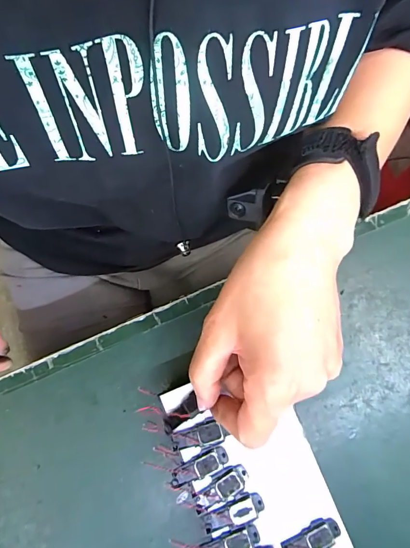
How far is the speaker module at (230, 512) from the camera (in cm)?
23.9
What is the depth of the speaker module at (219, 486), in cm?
24.1
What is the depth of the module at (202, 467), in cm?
24.3
